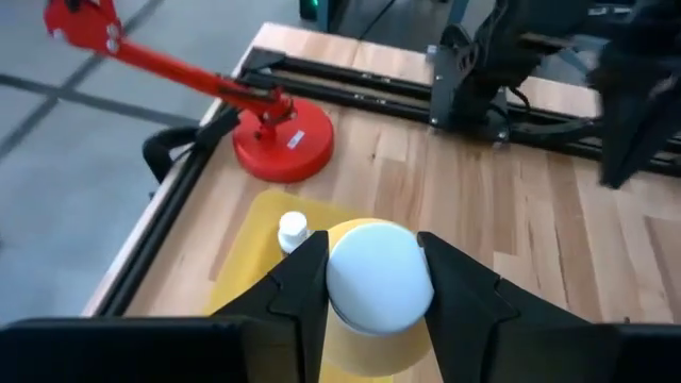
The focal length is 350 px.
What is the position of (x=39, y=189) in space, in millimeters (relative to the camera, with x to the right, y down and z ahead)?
(-1210, -20, 1363)

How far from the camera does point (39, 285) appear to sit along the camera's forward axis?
115.7cm

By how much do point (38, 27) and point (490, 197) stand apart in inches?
101.01

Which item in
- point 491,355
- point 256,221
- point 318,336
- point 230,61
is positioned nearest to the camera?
point 491,355

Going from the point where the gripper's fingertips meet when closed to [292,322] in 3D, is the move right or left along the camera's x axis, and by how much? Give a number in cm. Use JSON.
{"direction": "left", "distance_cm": 1.9}

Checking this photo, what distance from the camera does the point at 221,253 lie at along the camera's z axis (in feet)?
1.383

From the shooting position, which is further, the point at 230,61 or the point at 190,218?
the point at 230,61

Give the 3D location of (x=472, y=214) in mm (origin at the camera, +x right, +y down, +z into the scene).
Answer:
(181, 27, 479)

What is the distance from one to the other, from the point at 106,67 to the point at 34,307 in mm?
1259

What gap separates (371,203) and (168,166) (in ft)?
0.951

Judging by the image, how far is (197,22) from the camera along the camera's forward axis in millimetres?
2105

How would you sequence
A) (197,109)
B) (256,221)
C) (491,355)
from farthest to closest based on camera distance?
(197,109), (256,221), (491,355)

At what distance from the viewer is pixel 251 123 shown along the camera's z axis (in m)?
0.497

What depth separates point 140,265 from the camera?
0.389 metres

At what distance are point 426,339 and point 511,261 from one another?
1.294ft

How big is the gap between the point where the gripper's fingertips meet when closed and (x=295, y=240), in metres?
0.242

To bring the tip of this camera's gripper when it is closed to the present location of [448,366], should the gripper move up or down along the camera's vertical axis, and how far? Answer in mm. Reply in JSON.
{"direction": "down", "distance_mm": 21}

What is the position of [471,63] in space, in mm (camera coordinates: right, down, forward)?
(174, -178, 463)

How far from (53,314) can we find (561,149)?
1.483 m

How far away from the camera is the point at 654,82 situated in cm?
20.3

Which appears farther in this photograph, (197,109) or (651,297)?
(197,109)

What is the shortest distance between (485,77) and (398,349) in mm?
453

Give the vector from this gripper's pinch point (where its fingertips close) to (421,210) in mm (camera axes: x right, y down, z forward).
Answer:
(99, 2, 367)

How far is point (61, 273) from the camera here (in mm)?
1184

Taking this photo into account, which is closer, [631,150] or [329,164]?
[631,150]

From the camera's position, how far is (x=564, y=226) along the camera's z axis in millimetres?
479

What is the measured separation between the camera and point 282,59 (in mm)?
594
